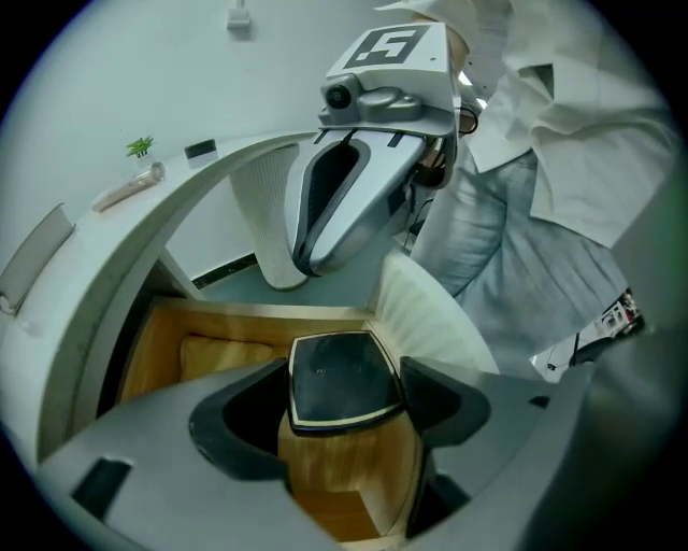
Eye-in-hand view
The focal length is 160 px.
Seen from the camera, the tan cloth at 221,354 lies at a depth of 7.1 inches.
How much farther the point at 270,323 is than the black square makeup compact at 341,378 from the camera: 2.2 inches.
The picture puts the point at 382,250 at a depth of 47.7 inches.
The camera is separated from the point at 230,319 by 5.9 inches.
The point at 320,288 lies at roughly 36.3 inches from the camera.
The point at 355,231 lies at roughly 3.7 inches from the camera.
